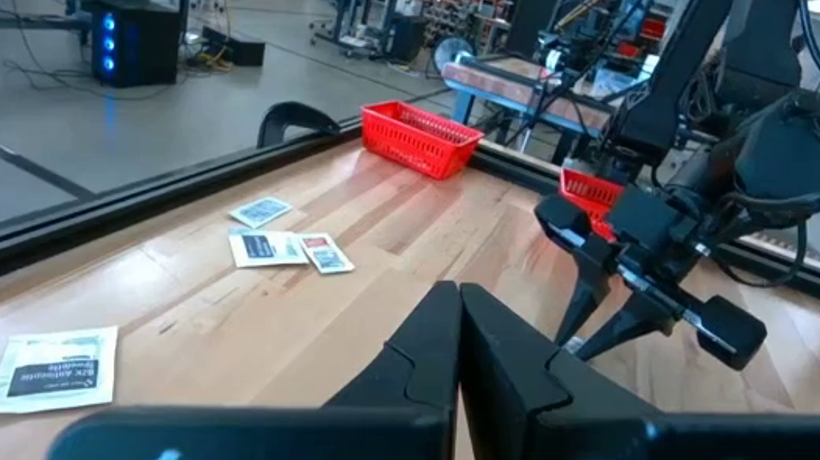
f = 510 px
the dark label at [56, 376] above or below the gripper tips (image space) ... below
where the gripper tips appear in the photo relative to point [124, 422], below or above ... above
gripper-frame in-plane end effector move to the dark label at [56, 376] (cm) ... left: 20 / down: 11
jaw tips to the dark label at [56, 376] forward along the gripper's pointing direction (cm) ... 12
